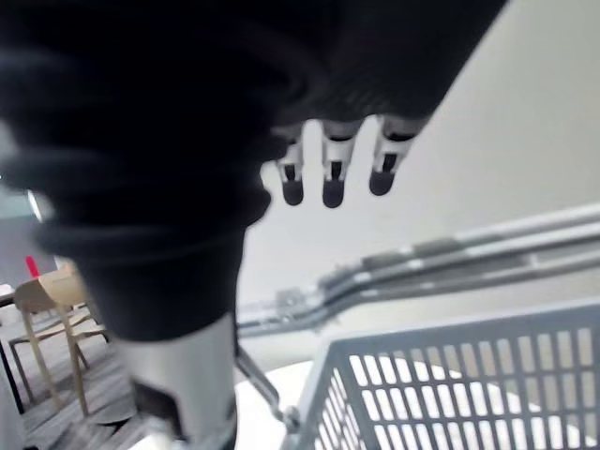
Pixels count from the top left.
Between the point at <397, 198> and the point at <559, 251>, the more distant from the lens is the point at <397, 198>.
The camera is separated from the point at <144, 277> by 65 millimetres.
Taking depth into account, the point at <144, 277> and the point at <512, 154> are 503 millimetres apart.
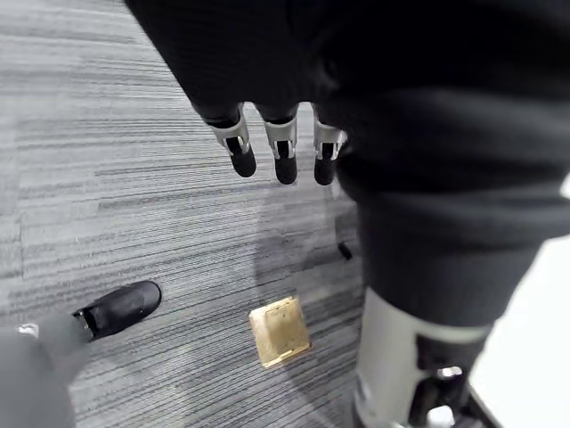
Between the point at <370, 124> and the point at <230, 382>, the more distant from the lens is the point at <230, 382>.
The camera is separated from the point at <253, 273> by 586 millimetres.
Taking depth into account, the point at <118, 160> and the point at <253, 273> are 358 millimetres apart.
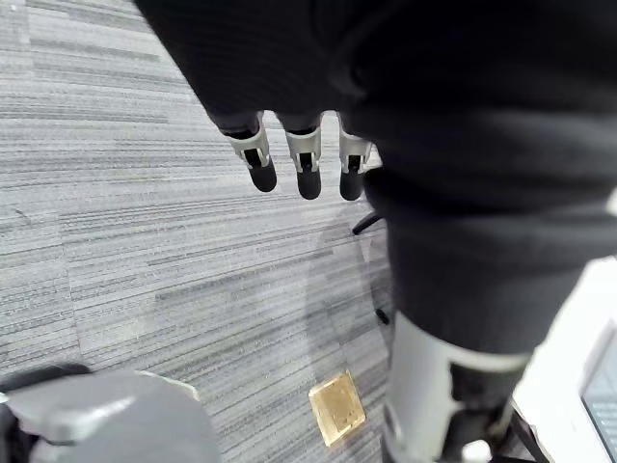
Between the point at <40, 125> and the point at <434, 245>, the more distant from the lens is the point at <40, 125>.
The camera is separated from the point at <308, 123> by 114 millimetres.
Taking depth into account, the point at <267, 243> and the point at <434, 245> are 591 millimetres apart.
